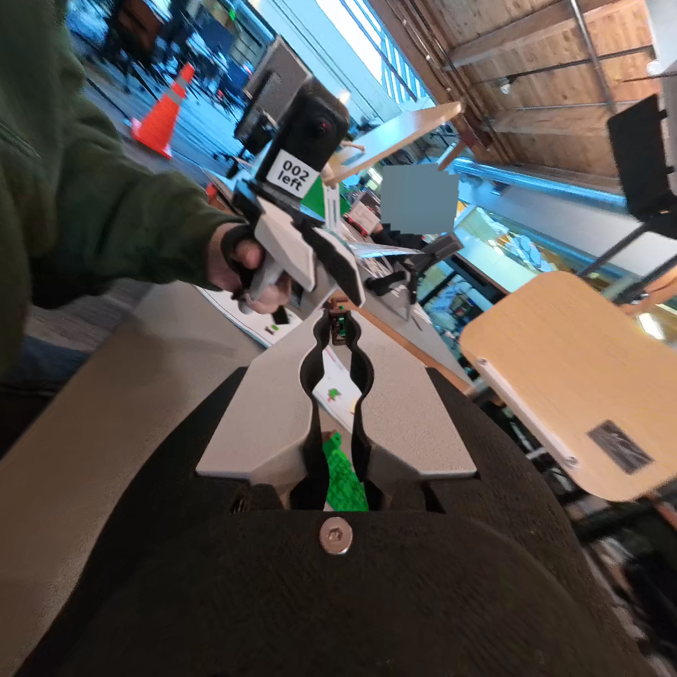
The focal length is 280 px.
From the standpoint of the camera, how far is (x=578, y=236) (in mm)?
4043

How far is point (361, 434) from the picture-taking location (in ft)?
0.24

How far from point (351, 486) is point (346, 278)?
0.779 ft

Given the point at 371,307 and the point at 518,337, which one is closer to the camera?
the point at 518,337

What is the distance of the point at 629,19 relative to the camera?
2.50m

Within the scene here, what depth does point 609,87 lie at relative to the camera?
10.152 feet

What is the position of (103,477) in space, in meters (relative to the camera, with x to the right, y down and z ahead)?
(-0.151, 0.089, 0.183)

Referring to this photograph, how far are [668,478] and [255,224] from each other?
619 millimetres

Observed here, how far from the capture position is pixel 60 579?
0.472 ft

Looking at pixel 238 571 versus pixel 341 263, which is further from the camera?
pixel 341 263

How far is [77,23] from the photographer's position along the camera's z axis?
3181 millimetres

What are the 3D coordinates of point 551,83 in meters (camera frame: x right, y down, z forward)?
(2.737, -3.276, 3.647)

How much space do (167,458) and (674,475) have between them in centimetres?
62.7

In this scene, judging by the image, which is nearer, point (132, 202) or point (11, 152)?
point (11, 152)

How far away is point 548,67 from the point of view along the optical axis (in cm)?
349.5

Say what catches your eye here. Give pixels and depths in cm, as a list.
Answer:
- booklet (333,395): 41.8 cm
- green plate (344,480): 30.7 cm

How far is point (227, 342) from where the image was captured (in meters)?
0.35

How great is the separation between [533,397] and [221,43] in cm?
634.9
